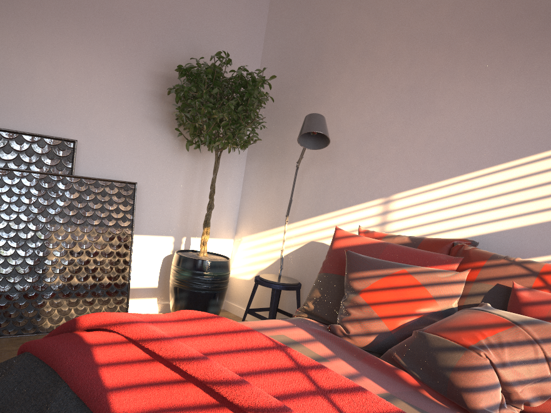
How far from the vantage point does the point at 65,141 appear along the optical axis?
11.8 feet

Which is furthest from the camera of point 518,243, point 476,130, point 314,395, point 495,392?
point 476,130

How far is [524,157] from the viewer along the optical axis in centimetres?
296

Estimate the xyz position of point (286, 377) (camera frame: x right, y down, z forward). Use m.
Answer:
(0.03, 0.54, 1.73)

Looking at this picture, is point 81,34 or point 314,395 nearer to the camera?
point 314,395

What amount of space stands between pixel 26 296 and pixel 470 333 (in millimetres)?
2624

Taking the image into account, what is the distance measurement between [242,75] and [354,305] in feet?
6.69

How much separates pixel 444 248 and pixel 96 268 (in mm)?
2234

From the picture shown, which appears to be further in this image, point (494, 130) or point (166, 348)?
point (494, 130)

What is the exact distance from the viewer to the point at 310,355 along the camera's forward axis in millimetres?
2140

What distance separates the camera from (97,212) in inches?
145

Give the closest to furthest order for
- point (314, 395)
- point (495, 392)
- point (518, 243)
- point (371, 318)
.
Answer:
point (314, 395) < point (495, 392) < point (371, 318) < point (518, 243)

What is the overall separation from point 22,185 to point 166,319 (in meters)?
1.67

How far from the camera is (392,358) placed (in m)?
2.27

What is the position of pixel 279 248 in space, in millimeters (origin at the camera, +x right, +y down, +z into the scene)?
(29, 328, 4311)

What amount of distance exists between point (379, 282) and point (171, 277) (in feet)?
6.11

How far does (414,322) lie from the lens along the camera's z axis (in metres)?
2.47

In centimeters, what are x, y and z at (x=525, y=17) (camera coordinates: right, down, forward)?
(134, -101, 302)

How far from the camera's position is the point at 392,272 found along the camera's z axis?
2680 mm

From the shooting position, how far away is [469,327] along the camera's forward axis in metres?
2.10

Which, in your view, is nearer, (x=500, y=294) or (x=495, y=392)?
(x=495, y=392)

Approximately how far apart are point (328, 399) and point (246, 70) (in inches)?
108

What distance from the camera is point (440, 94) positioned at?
337 cm
